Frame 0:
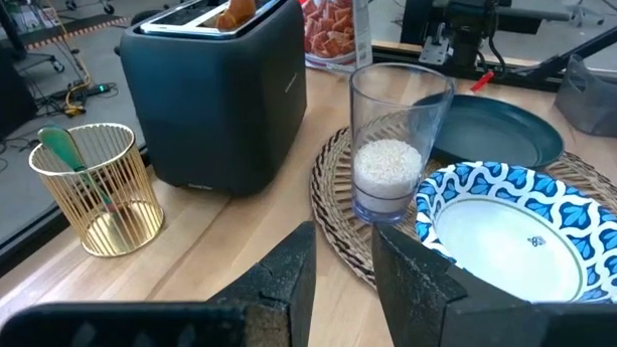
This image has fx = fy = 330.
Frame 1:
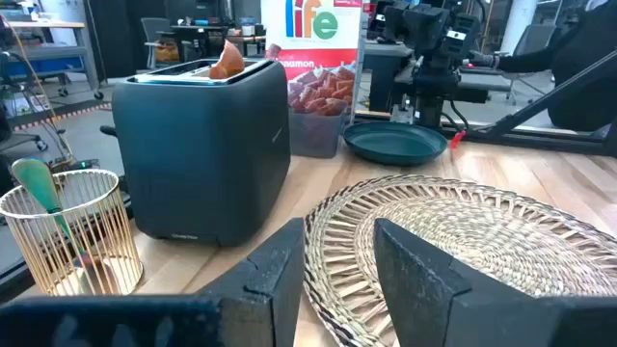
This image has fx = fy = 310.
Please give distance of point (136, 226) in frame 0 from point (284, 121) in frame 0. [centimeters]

19.5 centimeters

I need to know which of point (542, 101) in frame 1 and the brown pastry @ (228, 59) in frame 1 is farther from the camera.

point (542, 101) in frame 1

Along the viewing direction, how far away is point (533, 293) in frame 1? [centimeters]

29.2 centimeters

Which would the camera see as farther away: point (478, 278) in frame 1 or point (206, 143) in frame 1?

point (206, 143) in frame 1

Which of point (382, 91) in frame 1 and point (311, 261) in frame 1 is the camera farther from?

point (382, 91) in frame 1

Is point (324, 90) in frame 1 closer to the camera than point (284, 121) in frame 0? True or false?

false

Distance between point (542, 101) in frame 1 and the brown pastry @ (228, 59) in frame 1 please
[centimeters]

63.1 centimeters

